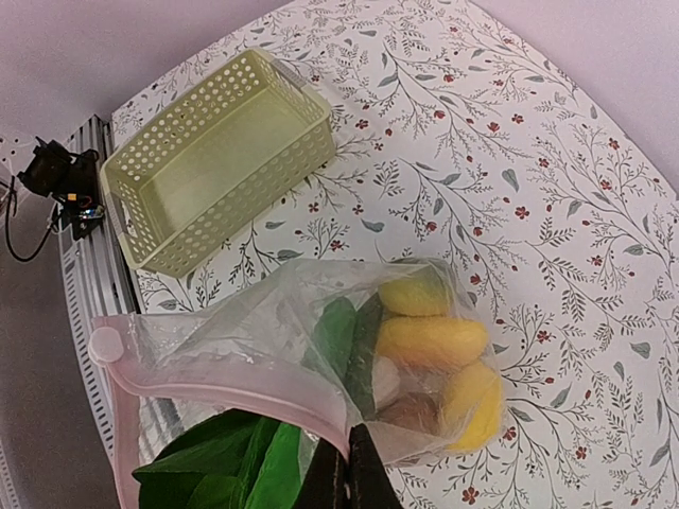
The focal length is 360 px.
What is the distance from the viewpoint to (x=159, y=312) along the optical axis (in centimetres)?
42.9

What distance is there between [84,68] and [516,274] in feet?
2.742

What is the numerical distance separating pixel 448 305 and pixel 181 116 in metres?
0.443

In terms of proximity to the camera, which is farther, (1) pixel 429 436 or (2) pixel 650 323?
(2) pixel 650 323

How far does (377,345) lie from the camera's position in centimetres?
30.9

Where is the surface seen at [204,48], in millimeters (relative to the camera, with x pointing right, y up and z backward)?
(-297, 444, -661)

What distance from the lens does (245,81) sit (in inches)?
19.41

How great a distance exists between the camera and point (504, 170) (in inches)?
15.86

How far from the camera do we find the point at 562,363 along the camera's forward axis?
0.318 metres

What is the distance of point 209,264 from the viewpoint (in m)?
0.438

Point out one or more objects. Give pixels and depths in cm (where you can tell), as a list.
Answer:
- food (435,339): 30.2 cm
- zipper (223,384)

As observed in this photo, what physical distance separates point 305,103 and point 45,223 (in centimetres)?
57.6

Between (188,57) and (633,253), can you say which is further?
(188,57)

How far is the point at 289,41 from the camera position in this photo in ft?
1.851

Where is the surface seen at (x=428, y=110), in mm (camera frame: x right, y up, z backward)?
(117, 191, -453)

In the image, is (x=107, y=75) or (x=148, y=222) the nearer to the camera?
(x=148, y=222)

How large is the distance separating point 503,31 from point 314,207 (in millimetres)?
442

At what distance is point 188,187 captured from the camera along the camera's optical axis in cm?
48.8
